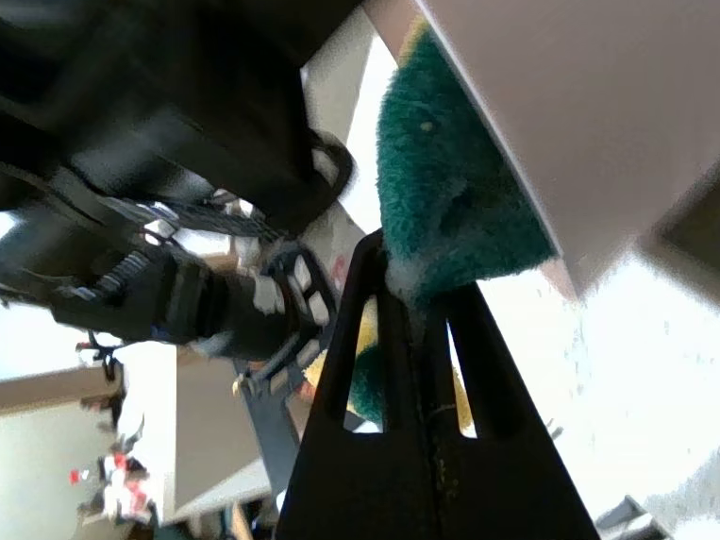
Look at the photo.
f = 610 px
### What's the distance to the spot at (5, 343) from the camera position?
462 cm

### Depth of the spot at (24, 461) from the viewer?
329 cm

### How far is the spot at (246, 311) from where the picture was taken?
55 cm

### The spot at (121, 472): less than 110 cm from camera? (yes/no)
no

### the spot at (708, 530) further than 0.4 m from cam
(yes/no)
no

